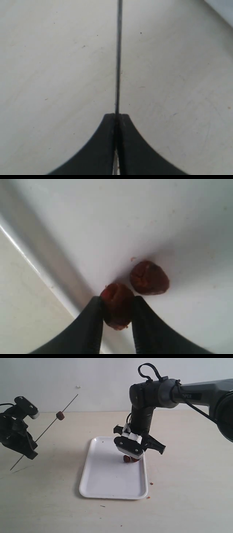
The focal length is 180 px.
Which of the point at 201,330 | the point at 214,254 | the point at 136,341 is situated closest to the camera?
the point at 136,341

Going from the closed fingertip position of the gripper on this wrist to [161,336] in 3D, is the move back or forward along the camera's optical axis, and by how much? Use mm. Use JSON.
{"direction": "back", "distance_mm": 48}

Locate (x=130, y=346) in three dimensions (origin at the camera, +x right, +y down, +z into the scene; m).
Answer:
(0.013, 0.074, 0.155)

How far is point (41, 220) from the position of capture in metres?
0.111

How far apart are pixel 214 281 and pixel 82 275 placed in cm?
9.8

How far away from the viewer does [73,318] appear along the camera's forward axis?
0.466 feet

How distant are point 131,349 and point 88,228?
0.361 ft

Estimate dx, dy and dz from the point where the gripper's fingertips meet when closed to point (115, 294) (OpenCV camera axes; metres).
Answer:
(-0.002, -0.011, -0.002)

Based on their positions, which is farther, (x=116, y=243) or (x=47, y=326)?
(x=47, y=326)

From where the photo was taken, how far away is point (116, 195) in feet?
0.354

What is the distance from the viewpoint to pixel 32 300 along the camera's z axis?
133 millimetres

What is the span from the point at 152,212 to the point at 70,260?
63 millimetres

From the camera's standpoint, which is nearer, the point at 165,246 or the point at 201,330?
the point at 165,246

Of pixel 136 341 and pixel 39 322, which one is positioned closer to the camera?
pixel 136 341

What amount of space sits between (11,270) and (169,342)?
10.9 cm

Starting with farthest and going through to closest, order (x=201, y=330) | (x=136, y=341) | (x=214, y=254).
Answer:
1. (x=201, y=330)
2. (x=214, y=254)
3. (x=136, y=341)

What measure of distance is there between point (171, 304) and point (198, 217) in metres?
0.067

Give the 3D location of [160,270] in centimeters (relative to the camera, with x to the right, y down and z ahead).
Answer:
(2.8, 0.7, 11.4)

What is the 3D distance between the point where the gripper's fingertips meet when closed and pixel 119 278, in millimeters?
22

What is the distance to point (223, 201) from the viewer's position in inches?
4.44

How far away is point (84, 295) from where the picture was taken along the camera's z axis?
13.2 centimetres

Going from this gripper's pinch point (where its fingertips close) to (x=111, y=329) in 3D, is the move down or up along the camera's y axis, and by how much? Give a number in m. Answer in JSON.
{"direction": "down", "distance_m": 0.023}

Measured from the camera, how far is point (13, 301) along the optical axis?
13.3 cm

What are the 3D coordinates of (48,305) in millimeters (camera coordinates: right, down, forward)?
(-50, 34, 136)

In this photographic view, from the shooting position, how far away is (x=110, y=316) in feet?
0.374

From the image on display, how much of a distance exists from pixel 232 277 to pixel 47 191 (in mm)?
140

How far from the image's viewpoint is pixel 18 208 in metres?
0.108
